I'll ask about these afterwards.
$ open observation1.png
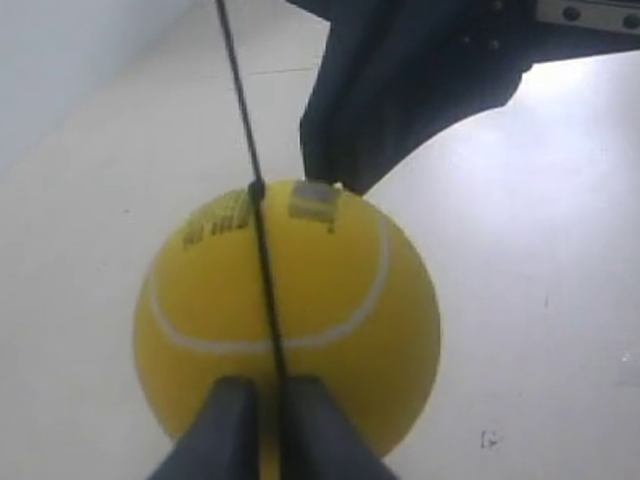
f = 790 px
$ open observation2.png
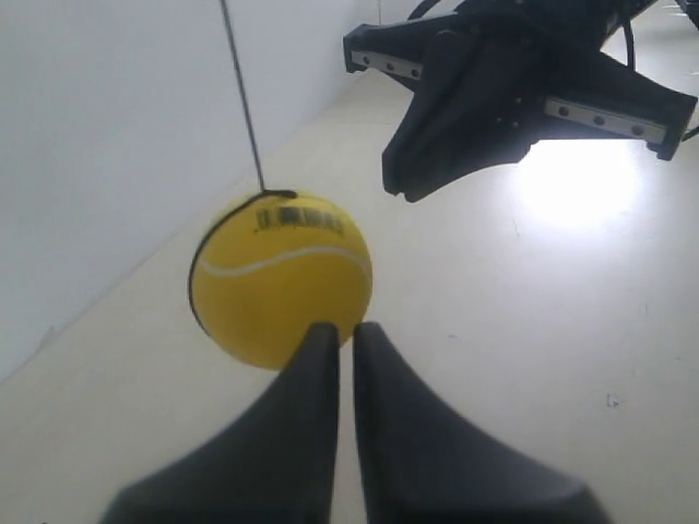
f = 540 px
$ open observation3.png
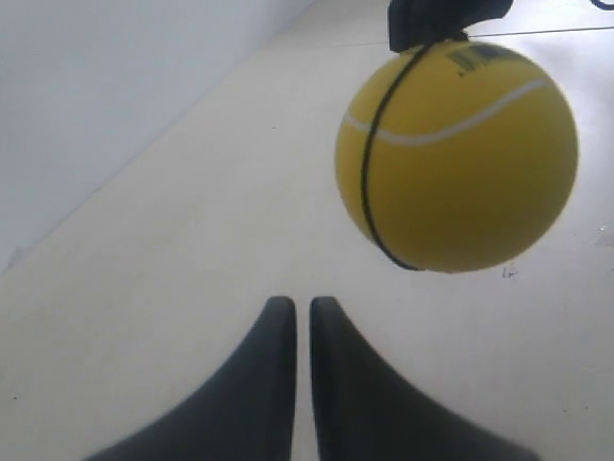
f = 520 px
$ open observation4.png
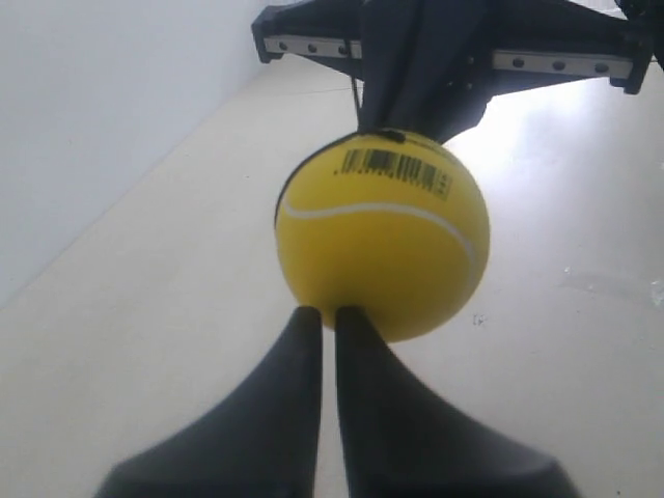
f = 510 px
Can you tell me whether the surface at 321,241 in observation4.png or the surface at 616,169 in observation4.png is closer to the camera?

I'd say the surface at 321,241 in observation4.png.

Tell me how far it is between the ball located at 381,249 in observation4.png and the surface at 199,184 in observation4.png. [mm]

Approximately 578 mm.

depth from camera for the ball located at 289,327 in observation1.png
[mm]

The depth is 123 mm.

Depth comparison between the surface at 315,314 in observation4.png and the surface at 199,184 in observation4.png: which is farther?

My answer is the surface at 199,184 in observation4.png.

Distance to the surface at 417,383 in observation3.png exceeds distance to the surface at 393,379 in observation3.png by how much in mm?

Around 265 mm deeper.

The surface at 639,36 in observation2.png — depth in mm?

1133 mm from the camera.

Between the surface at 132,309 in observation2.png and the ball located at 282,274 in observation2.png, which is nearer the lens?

It's the ball located at 282,274 in observation2.png.

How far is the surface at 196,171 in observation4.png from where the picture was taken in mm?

Approximately 702 mm.

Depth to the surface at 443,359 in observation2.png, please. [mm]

Somewhere near 421 mm.

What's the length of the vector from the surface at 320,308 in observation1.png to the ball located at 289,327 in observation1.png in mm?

Roughly 6 mm.

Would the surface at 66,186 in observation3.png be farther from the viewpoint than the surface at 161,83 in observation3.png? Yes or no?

no

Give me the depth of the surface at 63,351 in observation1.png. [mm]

It's about 502 mm away.

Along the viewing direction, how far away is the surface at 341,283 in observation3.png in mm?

Estimated at 425 mm.

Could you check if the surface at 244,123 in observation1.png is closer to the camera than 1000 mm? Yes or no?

yes

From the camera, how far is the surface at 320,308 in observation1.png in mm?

Maybe 124 mm.

